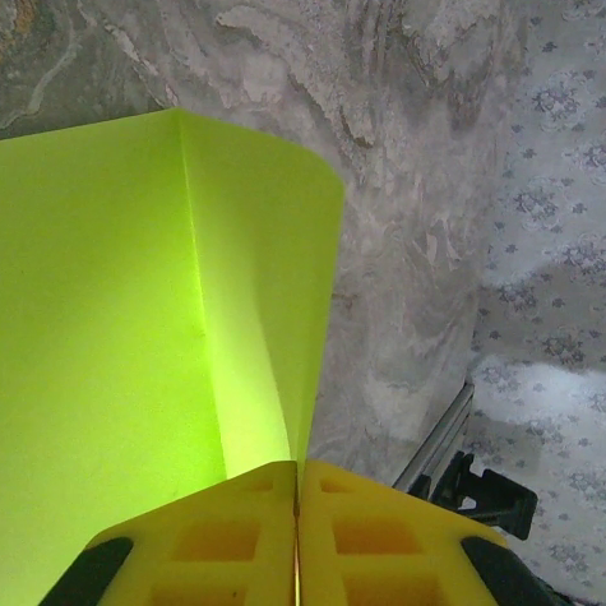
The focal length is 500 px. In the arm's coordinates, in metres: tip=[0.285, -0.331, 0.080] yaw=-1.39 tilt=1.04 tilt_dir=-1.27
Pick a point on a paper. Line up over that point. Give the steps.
Paper: at (65, 313)
Where the gripper would land: (78, 399)
Gap right in the image ~ -0.001 m
Gap up in the image ~ 0.024 m
Image right, in the arm's axes = (cos(yaw), sin(yaw)) = (cos(-1.39), sin(-1.39)) = (0.180, -0.984)
Image up, in the arm's axes = (-sin(yaw), cos(yaw)) = (0.984, 0.180)
Move = gap right * image right + gap up * image up = -0.001 * (0.180, -0.984) + 0.024 * (0.984, 0.180) = (0.023, 0.005) m
New position = tip + move = (0.285, -0.331) + (0.023, 0.005) = (0.308, -0.326) m
Distance to move = sqrt(0.023**2 + 0.005**2) = 0.024 m
Already lined up (within 0.02 m)? 0.024 >= 0.02, so no
